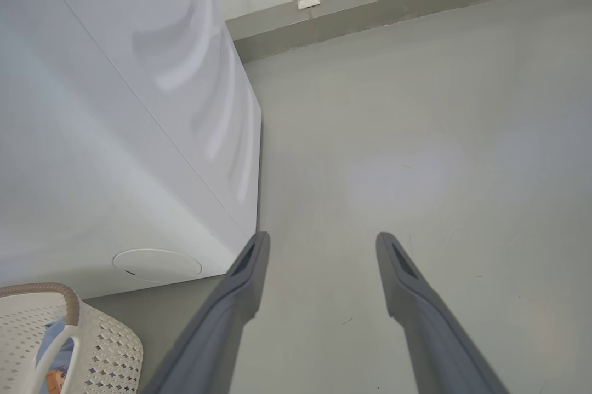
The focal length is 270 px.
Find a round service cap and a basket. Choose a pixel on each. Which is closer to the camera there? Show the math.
Round service cap: pixel (157, 266), depth ≈ 34.8 cm
Basket: pixel (106, 350), depth ≈ 29.7 cm
Compare the depths: 29.7 < 34.8
Closer to the camera: basket
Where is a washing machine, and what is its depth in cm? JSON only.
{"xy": [100, 137], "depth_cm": 19.0}
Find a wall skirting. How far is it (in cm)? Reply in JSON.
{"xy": [347, 22], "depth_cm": 76.6}
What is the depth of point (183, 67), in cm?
30.7
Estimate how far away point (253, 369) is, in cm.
32.6
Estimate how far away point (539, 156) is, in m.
0.405
